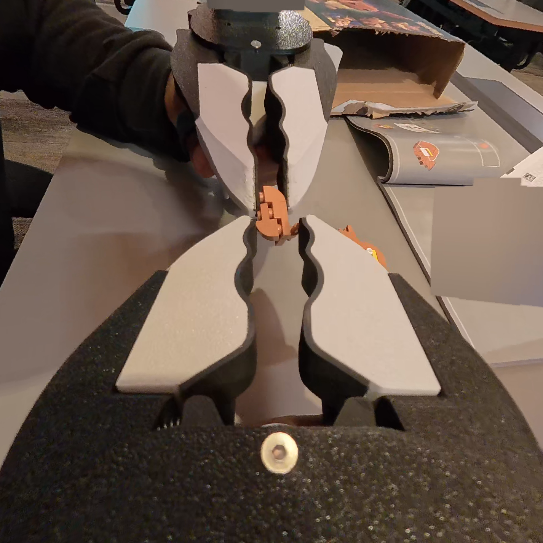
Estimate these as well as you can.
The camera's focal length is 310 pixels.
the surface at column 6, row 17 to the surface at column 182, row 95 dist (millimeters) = 226
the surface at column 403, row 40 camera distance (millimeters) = 517
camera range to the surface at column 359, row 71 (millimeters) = 482
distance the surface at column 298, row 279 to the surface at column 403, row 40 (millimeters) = 563
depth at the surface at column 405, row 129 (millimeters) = 355
